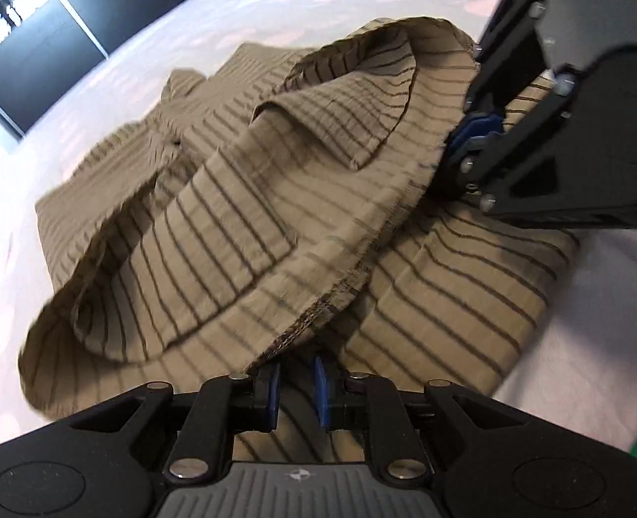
depth of the point at (113, 37) (cm) = 169.0
the point at (441, 330) range from camera (cm) = 12.0
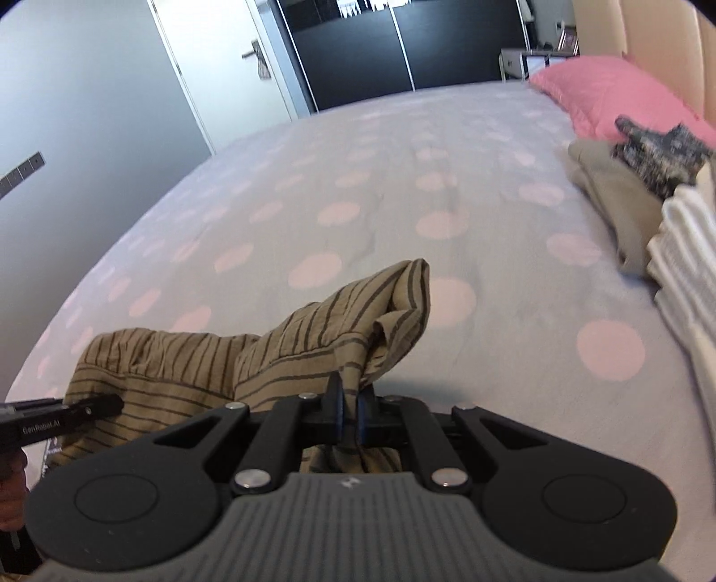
depth of the point at (364, 80) (cm) = 194.1
the point at (292, 519) range from camera (cm) = 4.8
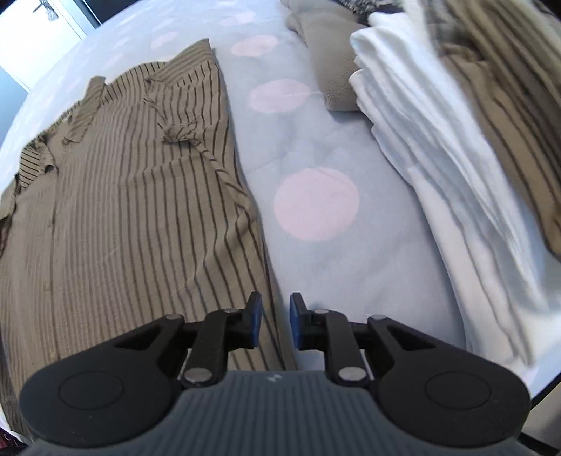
depth of the point at (175, 212) (cm) = 22.6
the point at (195, 107) range from camera (cm) = 27.3
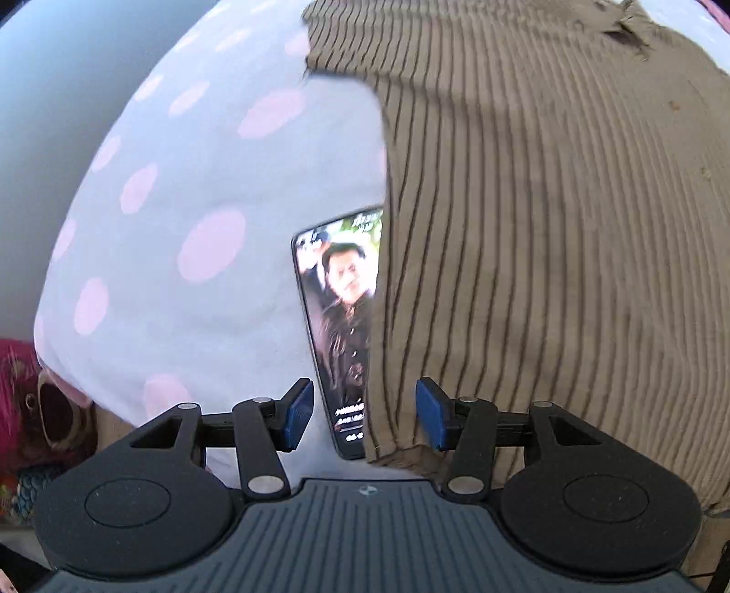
depth of the point at (330, 115) (cm) = 28.0
the point at (193, 411) range from camera (cm) = 8.7
